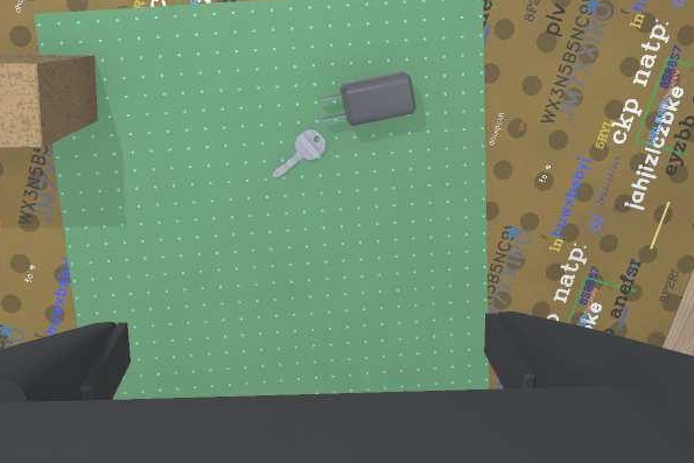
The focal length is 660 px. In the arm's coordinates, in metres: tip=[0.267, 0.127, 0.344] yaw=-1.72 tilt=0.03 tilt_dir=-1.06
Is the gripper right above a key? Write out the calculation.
Key: at (303, 149)
Going straight down, the gripper lands at: (293, 134)
Offset right in the picture ≈ 0.006 m
Offset up in the picture ≈ -0.009 m
Picture right, in the arm's axes = (cos(yaw), sin(yaw)) = (cos(-1.72), sin(-1.72)) = (-0.149, -0.989)
Picture up, in the arm's axes = (-sin(yaw), cos(yaw)) = (0.989, -0.149)
Move = offset right × picture right + offset up × picture up = 0.006 × (-0.149, -0.989) + (-0.009) × (0.989, -0.149) = (-0.010, -0.005) m
Target = tip + move = (0.267, 0.127) + (-0.010, -0.005) = (0.257, 0.122) m
Length of the move = √((-0.010)² + (-0.005)²) = 0.011 m
Lined up (within 0.02 m)? 0.011 < 0.02, so yes
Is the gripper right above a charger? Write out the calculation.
Charger: at (376, 98)
Going straight down, the gripper lands at: (293, 134)
Offset right in the picture ≈ 0.050 m
Offset up in the picture ≈ 0.026 m
Picture right, in the arm's axes = (cos(yaw), sin(yaw)) = (cos(-1.72), sin(-1.72)) = (-0.149, -0.989)
Picture up, in the arm's axes = (-sin(yaw), cos(yaw)) = (0.989, -0.149)
Move = offset right × picture right + offset up × picture up = 0.050 × (-0.149, -0.989) + 0.026 × (0.989, -0.149) = (0.018, -0.053) m
Target = tip + move = (0.267, 0.127) + (0.018, -0.053) = (0.285, 0.074) m
Length of the move = √(0.018² + (-0.053)²) = 0.056 m
Lined up (within 0.02 m)? 0.056 ≥ 0.02, so no
